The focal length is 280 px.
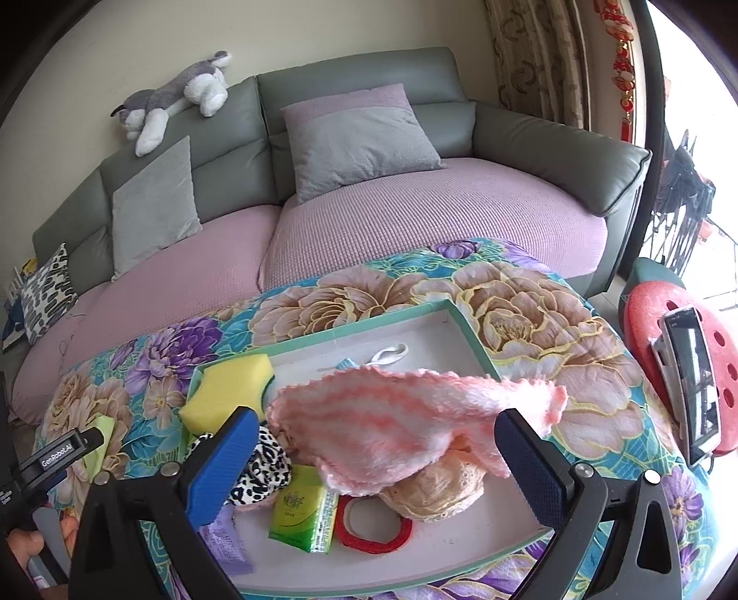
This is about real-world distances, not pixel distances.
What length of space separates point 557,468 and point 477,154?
3.518 ft

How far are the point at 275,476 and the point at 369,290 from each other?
0.25m

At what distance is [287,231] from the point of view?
575 millimetres

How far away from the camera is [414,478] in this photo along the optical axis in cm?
15.9

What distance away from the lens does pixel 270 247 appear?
57.7cm

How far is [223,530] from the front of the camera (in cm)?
15.5

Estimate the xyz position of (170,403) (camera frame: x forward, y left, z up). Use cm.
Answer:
(28.1, 25.7, -9.8)

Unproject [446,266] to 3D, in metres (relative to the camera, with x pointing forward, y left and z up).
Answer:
(0.367, -0.097, 0.080)

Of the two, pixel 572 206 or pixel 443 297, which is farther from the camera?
pixel 572 206

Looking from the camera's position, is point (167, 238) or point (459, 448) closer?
point (459, 448)

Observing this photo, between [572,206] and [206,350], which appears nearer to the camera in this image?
[206,350]

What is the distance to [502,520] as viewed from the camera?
0.506ft

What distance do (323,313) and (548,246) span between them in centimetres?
45.9

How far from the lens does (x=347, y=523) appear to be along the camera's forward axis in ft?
0.55

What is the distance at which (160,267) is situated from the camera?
1.881ft

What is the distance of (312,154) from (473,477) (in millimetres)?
769

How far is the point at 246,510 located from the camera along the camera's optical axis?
0.17m
